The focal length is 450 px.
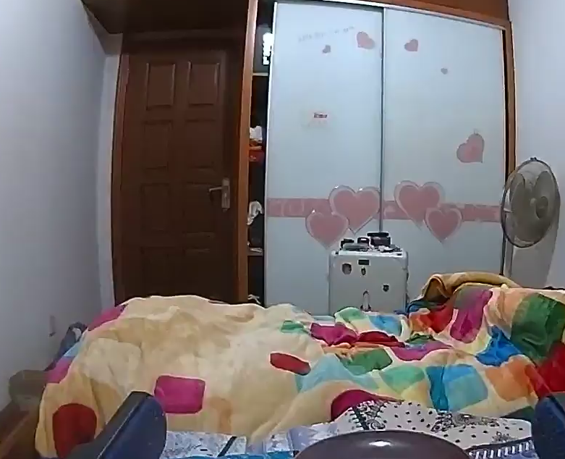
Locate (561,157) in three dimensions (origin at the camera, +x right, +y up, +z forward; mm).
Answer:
(1365, 392, 1886)

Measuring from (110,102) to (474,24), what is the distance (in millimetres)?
2383

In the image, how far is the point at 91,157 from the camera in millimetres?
2699

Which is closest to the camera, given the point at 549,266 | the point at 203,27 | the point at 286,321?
the point at 286,321

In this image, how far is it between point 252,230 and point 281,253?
202mm

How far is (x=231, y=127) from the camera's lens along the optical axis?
9.376 ft

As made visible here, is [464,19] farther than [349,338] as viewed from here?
Yes

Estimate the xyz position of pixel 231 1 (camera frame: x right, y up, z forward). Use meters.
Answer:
(-0.337, 1.340, 2.378)

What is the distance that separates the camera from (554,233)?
1.935 meters

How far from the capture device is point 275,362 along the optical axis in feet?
2.709

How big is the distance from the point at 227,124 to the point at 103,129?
867 mm

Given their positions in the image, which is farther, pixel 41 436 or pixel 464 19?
pixel 464 19

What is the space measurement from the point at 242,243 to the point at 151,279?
3.093ft

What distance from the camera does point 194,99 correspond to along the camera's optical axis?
2843 millimetres

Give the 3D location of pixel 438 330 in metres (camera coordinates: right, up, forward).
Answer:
(0.451, -0.292, 1.214)

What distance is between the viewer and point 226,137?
2860 mm

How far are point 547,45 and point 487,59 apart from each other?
1.406ft

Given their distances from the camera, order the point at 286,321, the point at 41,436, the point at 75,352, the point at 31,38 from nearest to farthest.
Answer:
1. the point at 41,436
2. the point at 75,352
3. the point at 286,321
4. the point at 31,38

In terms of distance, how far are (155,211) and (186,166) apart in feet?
1.164

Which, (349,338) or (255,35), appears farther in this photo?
(255,35)

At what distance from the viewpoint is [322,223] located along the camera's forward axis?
2322 millimetres

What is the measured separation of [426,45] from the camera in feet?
7.529

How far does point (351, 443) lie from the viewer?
1.543 ft
